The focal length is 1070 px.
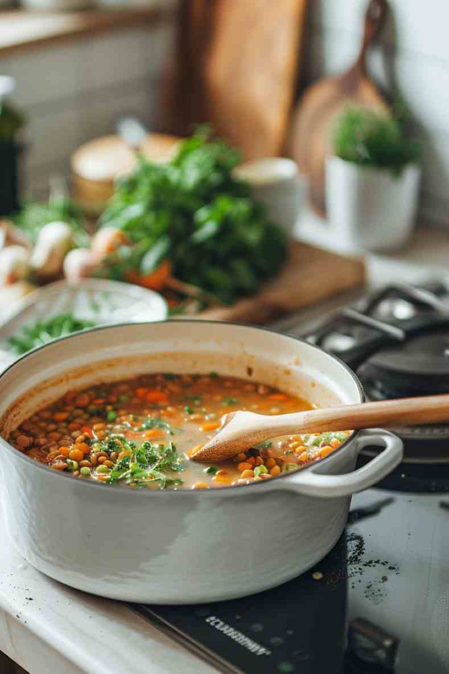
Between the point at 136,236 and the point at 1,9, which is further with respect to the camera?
the point at 1,9

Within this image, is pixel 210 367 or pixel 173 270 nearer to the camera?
pixel 210 367

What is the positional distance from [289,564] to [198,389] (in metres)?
0.26

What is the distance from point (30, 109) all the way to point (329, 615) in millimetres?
1308

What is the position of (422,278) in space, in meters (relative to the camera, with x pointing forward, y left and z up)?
(1.54, -0.28, 0.08)

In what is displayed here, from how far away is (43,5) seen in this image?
1948 millimetres

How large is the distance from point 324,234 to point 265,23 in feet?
1.32

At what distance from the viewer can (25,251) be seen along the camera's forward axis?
1476 mm

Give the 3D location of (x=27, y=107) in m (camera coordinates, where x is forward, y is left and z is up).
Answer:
(1.90, 0.35, 0.41)

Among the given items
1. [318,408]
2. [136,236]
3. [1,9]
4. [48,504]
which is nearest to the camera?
[48,504]

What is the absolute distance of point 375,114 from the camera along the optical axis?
1663 millimetres

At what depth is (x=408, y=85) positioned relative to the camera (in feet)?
5.62

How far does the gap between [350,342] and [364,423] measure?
38 centimetres

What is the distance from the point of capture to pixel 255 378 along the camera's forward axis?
41.5 inches

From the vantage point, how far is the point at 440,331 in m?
1.22

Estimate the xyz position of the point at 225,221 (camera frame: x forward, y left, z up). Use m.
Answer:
(1.44, 0.00, 0.16)

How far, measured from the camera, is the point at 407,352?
3.85ft

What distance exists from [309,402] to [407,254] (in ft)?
2.33

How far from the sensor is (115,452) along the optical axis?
36.1 inches

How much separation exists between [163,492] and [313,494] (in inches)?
4.3

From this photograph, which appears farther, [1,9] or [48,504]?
[1,9]

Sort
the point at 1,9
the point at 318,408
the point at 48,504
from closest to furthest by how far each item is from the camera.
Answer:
the point at 48,504, the point at 318,408, the point at 1,9

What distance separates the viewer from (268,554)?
2.65 feet
